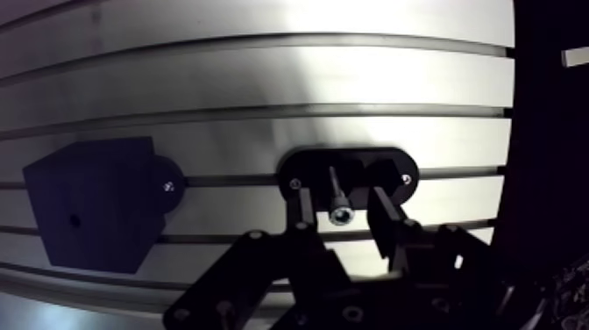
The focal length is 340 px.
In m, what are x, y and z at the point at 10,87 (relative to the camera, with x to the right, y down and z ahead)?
(-0.243, -0.073, 0.222)

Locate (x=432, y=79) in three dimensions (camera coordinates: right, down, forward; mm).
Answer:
(110, -65, 223)

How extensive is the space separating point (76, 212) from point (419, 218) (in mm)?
253

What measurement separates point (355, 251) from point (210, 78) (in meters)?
0.17

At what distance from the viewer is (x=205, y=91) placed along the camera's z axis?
0.23m

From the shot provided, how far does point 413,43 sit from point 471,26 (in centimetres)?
5.1

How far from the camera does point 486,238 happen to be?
0.867 feet

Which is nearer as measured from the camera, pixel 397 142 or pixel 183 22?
pixel 183 22

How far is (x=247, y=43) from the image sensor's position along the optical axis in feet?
0.74

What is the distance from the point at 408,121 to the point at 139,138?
0.20 metres

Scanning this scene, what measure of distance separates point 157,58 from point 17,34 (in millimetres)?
146

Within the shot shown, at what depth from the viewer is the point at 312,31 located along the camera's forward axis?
0.21 metres

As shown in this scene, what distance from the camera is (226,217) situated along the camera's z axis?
25.8cm

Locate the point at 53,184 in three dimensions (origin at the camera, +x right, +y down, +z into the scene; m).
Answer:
(-0.144, 0.010, 0.176)

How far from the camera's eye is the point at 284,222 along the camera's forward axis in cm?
25.9

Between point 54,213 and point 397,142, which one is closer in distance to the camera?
point 54,213

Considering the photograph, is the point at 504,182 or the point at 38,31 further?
the point at 504,182

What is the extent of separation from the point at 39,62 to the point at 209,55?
0.15m

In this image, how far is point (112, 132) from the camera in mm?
237

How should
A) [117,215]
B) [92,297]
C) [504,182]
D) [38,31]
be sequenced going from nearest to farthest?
1. [117,215]
2. [38,31]
3. [504,182]
4. [92,297]

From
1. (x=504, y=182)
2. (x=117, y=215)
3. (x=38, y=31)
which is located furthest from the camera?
(x=504, y=182)

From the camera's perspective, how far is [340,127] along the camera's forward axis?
235 millimetres

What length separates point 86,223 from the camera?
18.4 cm
